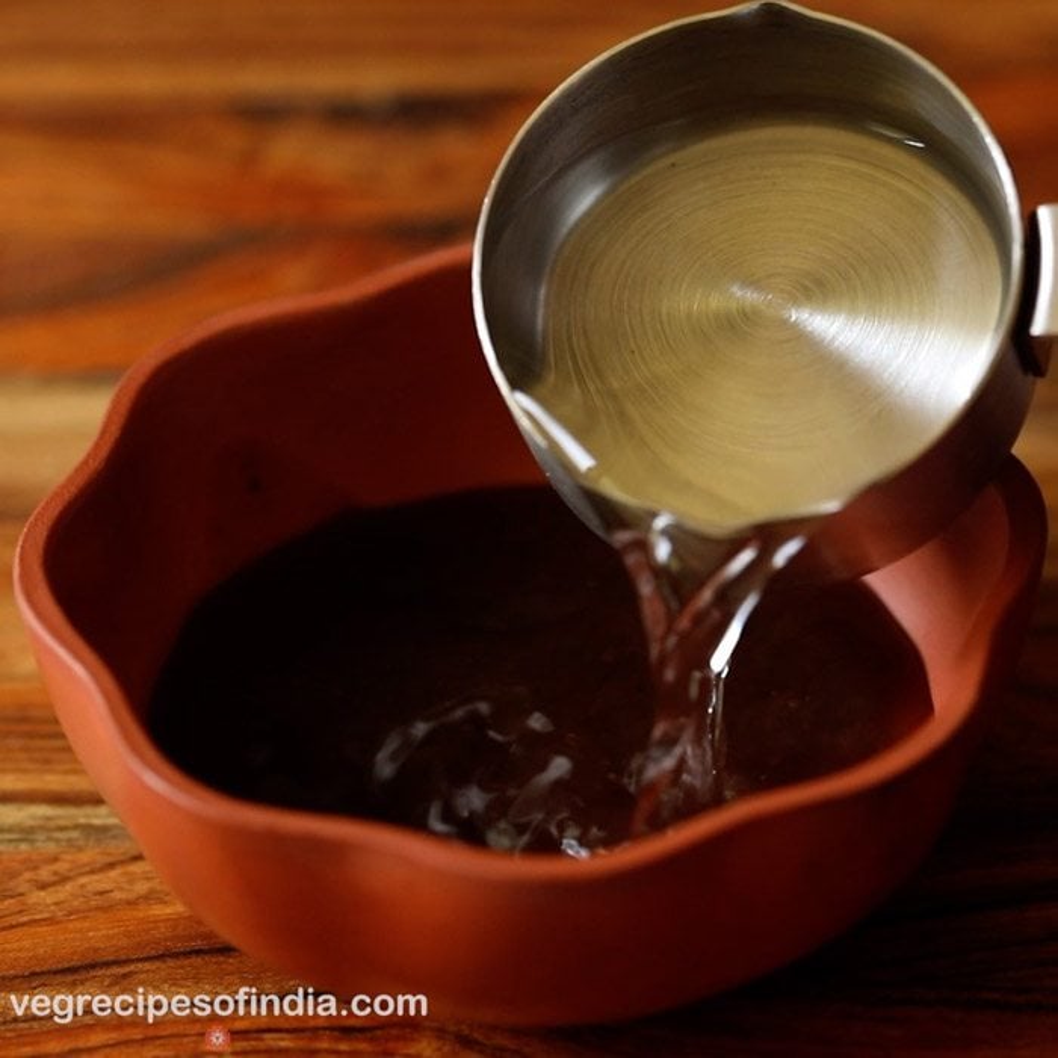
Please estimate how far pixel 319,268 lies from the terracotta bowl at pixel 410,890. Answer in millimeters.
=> roughly 225 millimetres
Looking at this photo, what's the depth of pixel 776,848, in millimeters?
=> About 408 millimetres from the camera.
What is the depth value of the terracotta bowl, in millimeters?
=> About 406 millimetres.
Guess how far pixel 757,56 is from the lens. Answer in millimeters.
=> Looks like 481 millimetres.
